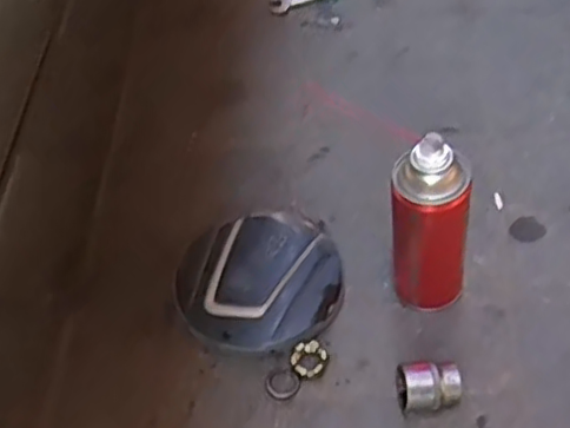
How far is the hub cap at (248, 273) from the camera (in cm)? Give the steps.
Opposite edges: (174, 282), (343, 281)
Real size ≈ 14.9 cm
Apparent size = √((343 - 174)² + (282 - 281)²) = 169 px
Focal length ≈ 760 px
Depth = focal length × real size / apparent size = 760 × 14.9 / 169 = 67.0 cm
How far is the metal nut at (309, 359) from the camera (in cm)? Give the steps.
Opposite edges: (309, 339), (309, 379)
Real size ≈ 3.3 cm
Apparent size = 379 - 339 = 40 px
Depth = focal length × real size / apparent size = 760 × 3.3 / 40 = 62.7 cm
